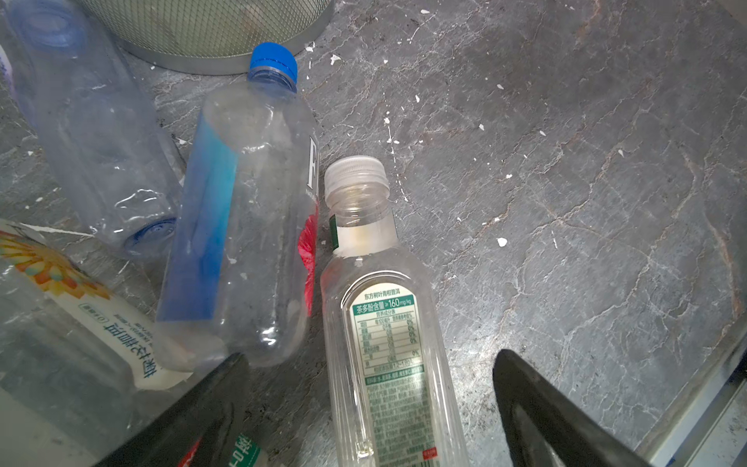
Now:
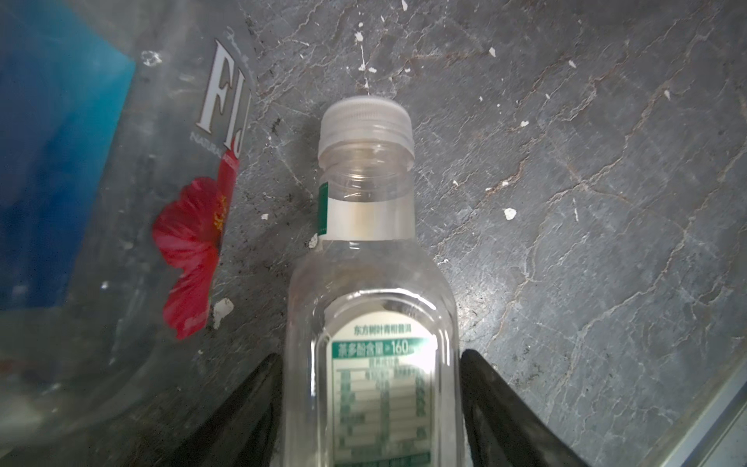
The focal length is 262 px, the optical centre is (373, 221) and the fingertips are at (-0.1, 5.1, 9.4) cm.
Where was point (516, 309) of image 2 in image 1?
[512, 316]
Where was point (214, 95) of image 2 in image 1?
[311, 165]
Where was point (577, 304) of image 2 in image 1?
[562, 313]
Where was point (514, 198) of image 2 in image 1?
[504, 230]
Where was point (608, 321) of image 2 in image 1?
[589, 328]
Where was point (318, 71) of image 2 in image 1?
[359, 143]
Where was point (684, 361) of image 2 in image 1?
[662, 365]
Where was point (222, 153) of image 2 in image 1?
[316, 200]
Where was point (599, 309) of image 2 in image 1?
[581, 318]
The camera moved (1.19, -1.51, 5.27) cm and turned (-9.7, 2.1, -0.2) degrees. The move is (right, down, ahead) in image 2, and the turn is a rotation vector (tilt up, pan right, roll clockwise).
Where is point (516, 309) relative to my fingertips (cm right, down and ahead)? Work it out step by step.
Match in image 1: (512, 316)
Lens distortion: small
Without the rotation = (512, 316) rotated by (9.7, -2.1, 0.2) degrees = (494, 267)
Disparity in y = 267 - 309 = -42 px
Pixels from centre = 267 - 221 = 46 px
Depth = (focal length · move down - pixels from centre · move ahead) / disparity = (262 · (-1.51) - 46 · 5.27) / (-42) = (-395.62 - 242.42) / (-42) = -638.04 / (-42) = 15.2 cm
Right of the camera ≈ 8.3 cm
Down from the camera ≈ 4.8 cm
Offset = (right, down, depth) - fingertips = (8.3, 4.8, 15.2) - (-0.1, 5.1, 9.4) = (8.4, -0.3, 5.8) cm
Is that point where the fingertips would close? no
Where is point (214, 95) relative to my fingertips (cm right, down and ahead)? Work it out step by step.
Match in image 1: (311, 165)
Lens distortion: small
Without the rotation = (311, 165) rotated by (9.7, -2.1, 0.2) degrees = (297, 115)
Disparity in x = 297 - 214 = 83 px
Pixels from centre = 297 - 373 = -76 px
Depth = (focal length · move right - pixels from centre · move ahead) / disparity = (262 · 1.19 - (-76) · 5.27) / 83 = (311.78 - (-400.52)) / 83 = 712.3 / 83 = 8.6 cm
Right of the camera ≈ -5.2 cm
Down from the camera ≈ -3.8 cm
Offset = (right, down, depth) - fingertips = (-5.2, -3.8, 8.6) - (-0.1, 5.1, 9.4) = (-5.1, -8.9, -0.8) cm
Is that point where the fingertips would close? no
